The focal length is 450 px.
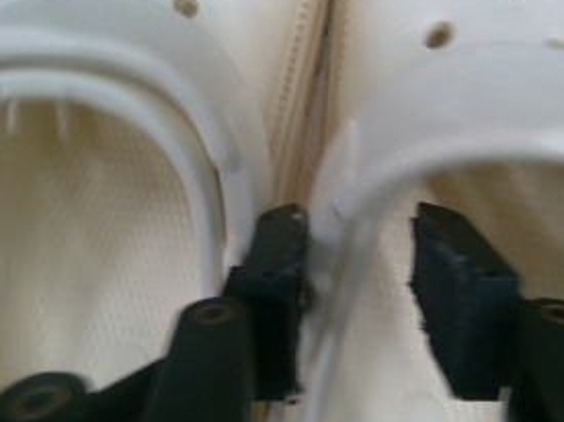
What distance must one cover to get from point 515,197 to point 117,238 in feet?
0.496

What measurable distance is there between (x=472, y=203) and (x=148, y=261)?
126 mm

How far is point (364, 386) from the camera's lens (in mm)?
172

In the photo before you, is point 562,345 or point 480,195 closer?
point 562,345

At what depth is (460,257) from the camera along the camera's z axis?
0.258ft

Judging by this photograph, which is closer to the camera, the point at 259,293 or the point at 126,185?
the point at 259,293

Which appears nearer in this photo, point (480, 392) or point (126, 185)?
point (480, 392)

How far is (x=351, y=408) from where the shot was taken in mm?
173

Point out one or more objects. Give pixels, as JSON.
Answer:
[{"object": "heel strap", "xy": [460, 123]}]

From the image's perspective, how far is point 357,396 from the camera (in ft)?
0.567

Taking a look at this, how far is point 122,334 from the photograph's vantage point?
0.596ft

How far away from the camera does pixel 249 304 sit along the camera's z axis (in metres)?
0.079

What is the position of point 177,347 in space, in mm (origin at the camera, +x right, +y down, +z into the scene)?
(-15, 20, 67)

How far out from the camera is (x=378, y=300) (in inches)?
6.60

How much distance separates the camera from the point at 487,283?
7.2 centimetres

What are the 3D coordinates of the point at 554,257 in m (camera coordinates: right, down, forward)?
(0.095, 0.016, 0.147)
